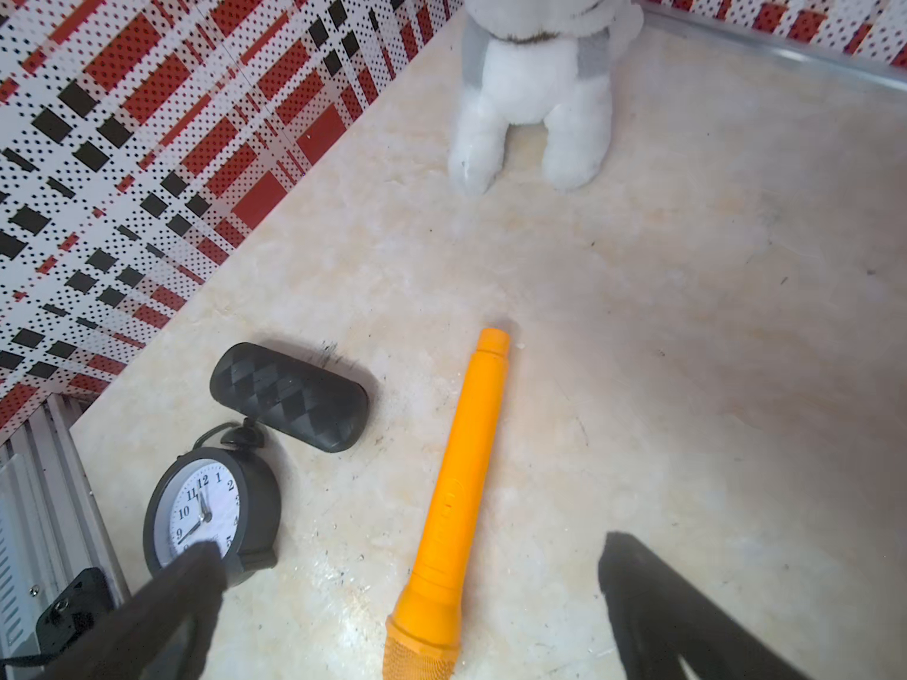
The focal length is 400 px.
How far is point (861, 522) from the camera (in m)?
0.230
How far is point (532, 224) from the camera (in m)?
0.361
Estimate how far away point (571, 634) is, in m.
0.253
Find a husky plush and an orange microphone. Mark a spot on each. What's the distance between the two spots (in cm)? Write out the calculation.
Husky plush: at (543, 50), depth ≈ 27.8 cm
Orange microphone: at (421, 644), depth ≈ 23.4 cm
Offset in the image plane ≈ 36.8 cm
Depth offset = 27.8 - 23.4 = 4.4 cm
Distance = sqrt(offset in the image plane^2 + depth offset^2) = sqrt(36.8^2 + 4.4^2) = 37.1 cm
